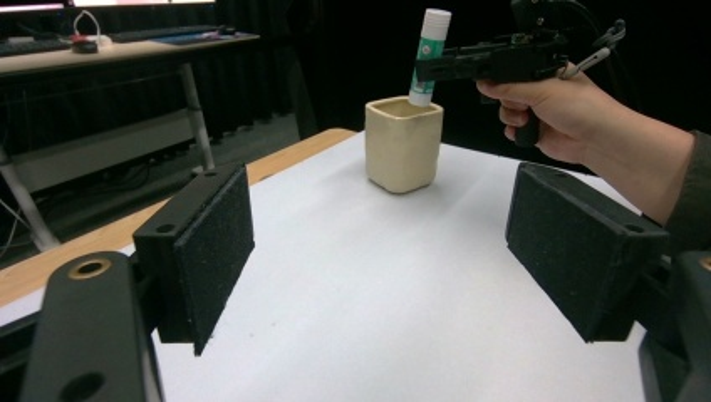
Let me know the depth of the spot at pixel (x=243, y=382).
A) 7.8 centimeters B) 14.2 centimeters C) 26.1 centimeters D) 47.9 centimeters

C) 26.1 centimeters

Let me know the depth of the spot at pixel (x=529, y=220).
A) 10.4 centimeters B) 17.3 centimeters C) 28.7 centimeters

A) 10.4 centimeters

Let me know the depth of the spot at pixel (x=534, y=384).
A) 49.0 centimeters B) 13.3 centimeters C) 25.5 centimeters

C) 25.5 centimeters

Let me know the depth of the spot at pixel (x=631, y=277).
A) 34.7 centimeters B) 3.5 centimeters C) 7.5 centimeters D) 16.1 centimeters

C) 7.5 centimeters

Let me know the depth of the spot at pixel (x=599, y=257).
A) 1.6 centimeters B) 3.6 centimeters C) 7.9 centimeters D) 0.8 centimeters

C) 7.9 centimeters

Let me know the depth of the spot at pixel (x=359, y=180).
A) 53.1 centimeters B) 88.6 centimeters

A) 53.1 centimeters

